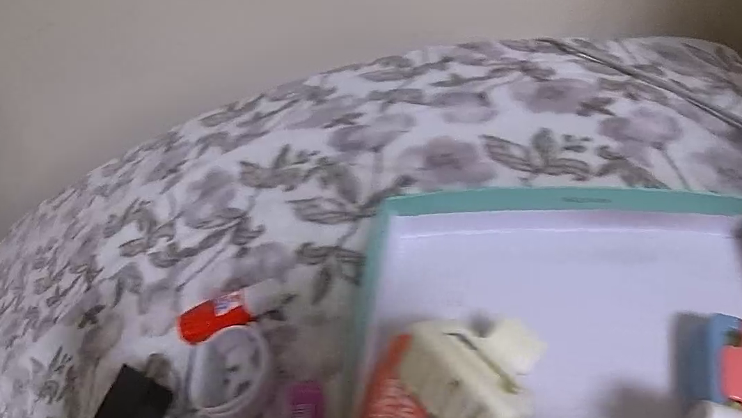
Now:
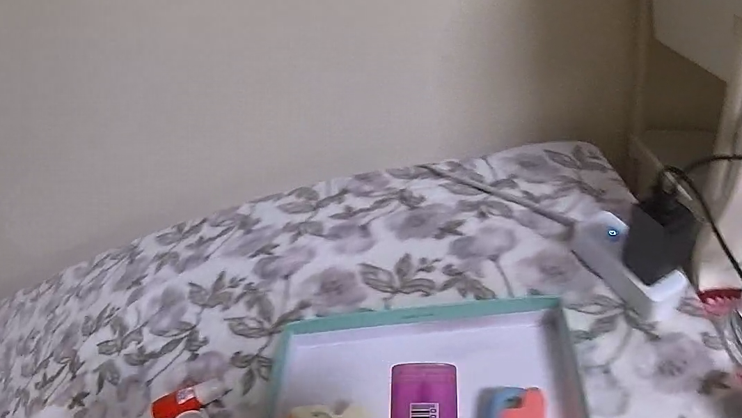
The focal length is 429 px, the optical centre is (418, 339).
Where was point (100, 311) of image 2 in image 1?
[127, 207]
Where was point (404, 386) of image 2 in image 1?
moved
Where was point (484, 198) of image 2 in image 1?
[629, 80]
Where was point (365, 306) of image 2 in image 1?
[497, 185]
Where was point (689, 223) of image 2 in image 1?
out of view
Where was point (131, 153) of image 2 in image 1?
[173, 25]
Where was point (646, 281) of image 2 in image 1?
out of view
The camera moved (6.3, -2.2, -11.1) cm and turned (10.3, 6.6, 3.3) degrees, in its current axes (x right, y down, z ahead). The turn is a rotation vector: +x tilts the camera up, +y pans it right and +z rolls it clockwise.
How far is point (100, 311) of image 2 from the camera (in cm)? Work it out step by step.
Same point in image 1: (127, 207)
Lens distortion: too large to triangulate
Depth by eye: about 47.6 cm
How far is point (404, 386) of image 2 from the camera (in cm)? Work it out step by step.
Same point in image 1: it moved, so can't triangulate
Depth by eye: about 12.2 cm
